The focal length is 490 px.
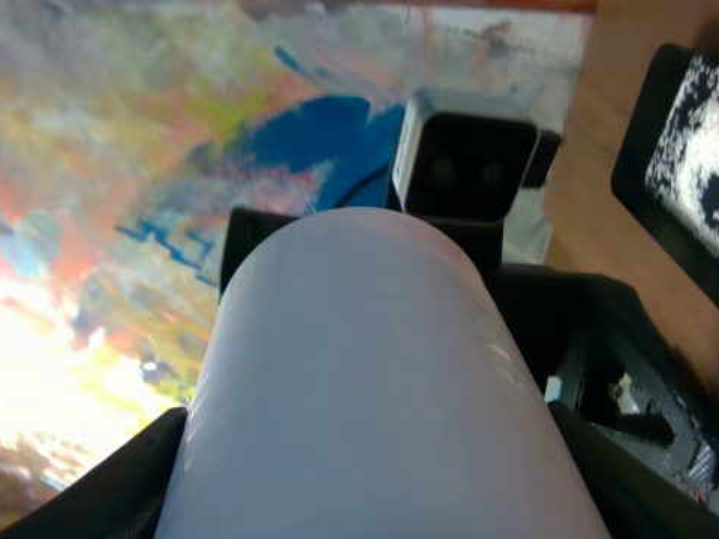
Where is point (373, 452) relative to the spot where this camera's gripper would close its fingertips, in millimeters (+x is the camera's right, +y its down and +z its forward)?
(0, -11, -33)

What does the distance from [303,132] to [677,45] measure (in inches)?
23.13

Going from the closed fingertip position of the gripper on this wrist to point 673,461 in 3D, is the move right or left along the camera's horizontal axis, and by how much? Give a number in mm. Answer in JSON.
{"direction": "right", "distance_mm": 88}

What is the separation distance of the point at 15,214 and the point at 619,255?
1.12 metres

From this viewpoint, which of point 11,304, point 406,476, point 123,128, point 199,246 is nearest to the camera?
point 406,476

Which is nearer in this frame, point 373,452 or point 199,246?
point 373,452

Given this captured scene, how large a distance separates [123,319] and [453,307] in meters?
1.24

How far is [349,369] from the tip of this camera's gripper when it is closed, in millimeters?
29

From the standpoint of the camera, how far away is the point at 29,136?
0.90 meters

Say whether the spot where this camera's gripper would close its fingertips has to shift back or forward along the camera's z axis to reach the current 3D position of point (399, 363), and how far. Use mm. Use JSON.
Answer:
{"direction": "back", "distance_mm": 20}

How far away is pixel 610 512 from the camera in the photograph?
0.07m

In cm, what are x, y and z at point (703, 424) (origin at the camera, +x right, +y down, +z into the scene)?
(9.5, 4.3, 13.1)

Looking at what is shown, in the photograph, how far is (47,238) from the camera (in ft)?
3.39

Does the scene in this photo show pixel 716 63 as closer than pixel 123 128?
Yes

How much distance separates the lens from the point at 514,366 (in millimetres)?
87

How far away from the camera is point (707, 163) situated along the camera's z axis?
0.50 m

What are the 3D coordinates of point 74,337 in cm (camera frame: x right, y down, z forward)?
(-70.6, 16.9, 121.5)

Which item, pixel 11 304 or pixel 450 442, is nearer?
pixel 450 442

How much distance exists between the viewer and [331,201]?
980 mm

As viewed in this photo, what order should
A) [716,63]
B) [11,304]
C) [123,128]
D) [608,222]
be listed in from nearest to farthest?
1. [716,63]
2. [608,222]
3. [123,128]
4. [11,304]

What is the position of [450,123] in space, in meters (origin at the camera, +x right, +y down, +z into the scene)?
(0.030, -0.048, 0.159)

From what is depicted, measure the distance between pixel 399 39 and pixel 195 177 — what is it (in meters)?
0.46

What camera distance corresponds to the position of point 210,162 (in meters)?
0.93

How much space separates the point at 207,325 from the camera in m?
1.19

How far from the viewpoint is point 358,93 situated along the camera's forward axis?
84.9cm

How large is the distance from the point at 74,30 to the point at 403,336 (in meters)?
0.94

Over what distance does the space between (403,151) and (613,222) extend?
631 millimetres
